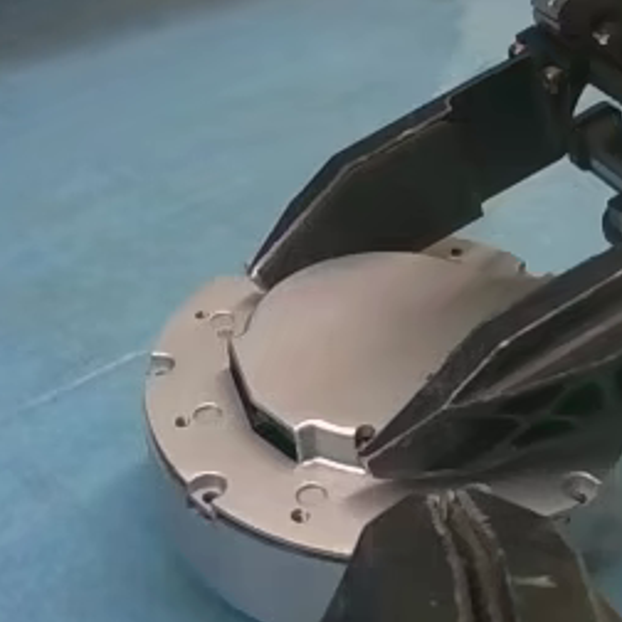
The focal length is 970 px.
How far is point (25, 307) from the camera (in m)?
0.30
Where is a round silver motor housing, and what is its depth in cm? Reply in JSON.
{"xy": [270, 386], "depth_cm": 17.4}
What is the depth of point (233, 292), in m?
0.20
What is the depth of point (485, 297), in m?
0.19
